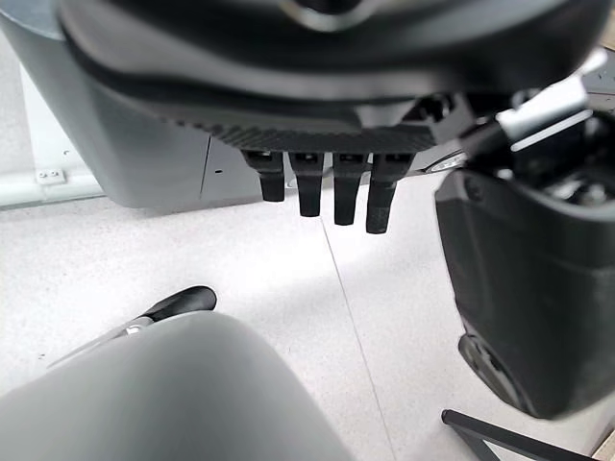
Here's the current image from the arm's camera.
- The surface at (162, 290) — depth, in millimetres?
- I'd say 543 mm.
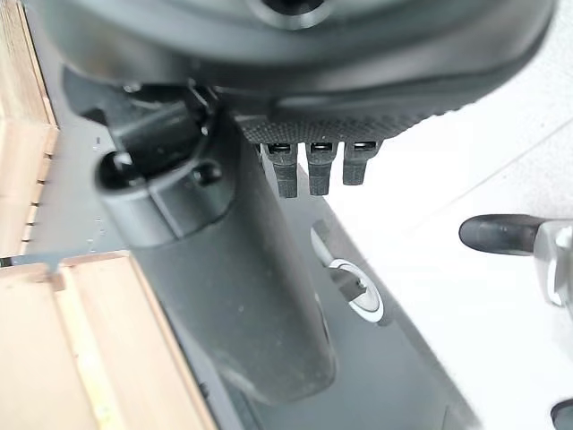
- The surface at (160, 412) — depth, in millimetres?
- I'd say 236 mm.
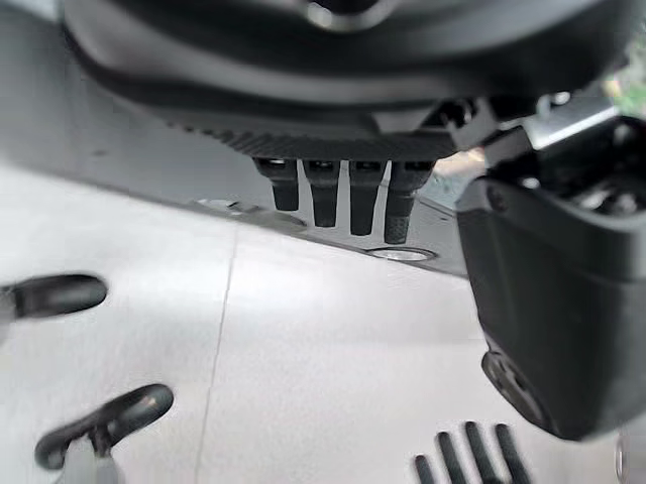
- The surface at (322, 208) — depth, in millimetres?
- I'd say 154 mm.
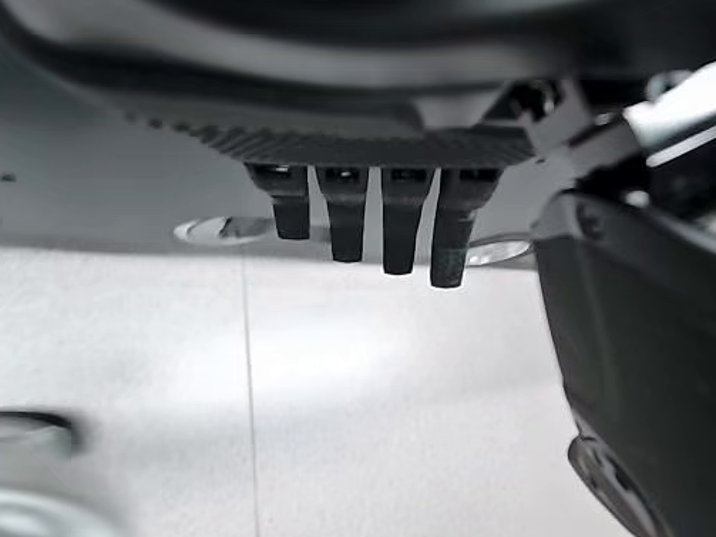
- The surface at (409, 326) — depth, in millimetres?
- I'd say 705 mm.
